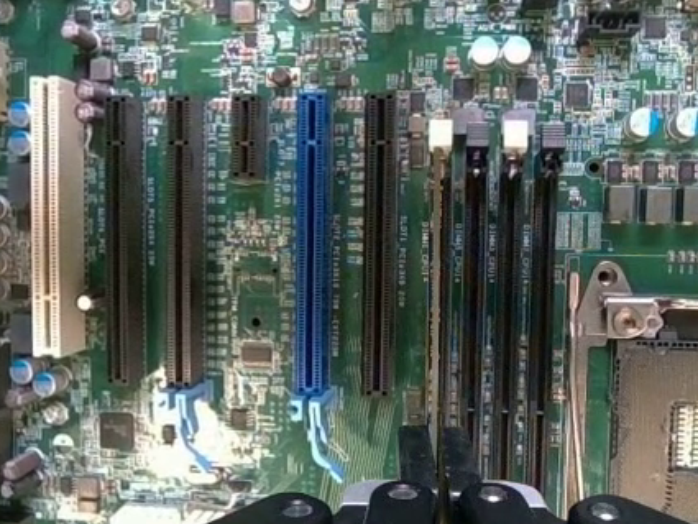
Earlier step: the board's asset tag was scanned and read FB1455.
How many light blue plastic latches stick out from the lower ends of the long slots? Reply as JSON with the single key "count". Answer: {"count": 2}
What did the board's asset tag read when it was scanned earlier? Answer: The board's asset tag read FB1455.
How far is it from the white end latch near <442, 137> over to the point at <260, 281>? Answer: 7.2 centimeters.
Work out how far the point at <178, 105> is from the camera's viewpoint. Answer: 19.6 centimeters.
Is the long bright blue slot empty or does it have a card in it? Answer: Empty
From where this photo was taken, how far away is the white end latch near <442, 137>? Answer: 17.8 centimeters.
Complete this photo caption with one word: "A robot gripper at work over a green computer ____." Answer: Motherboard
